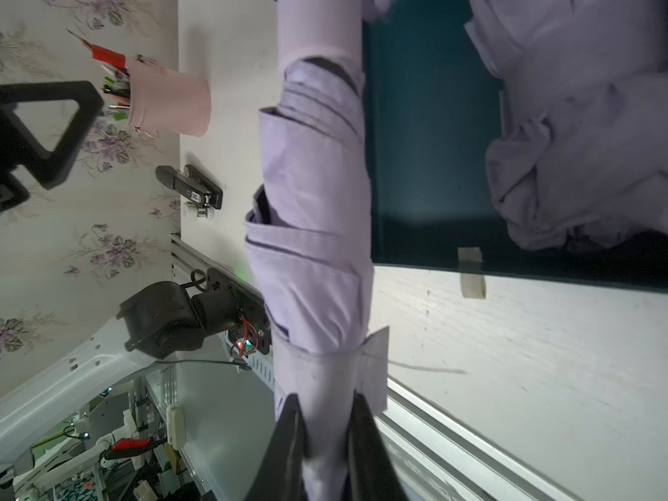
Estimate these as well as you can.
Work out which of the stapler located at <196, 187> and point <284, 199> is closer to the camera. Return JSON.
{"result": "point <284, 199>"}

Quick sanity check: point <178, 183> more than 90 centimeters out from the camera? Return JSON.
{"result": false}

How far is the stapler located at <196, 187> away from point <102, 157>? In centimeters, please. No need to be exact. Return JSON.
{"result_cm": 24}

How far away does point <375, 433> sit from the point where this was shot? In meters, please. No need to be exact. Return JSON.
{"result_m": 0.06}

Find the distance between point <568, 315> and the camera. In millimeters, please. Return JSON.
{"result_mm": 183}

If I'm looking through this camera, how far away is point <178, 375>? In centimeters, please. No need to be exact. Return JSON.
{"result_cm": 68}

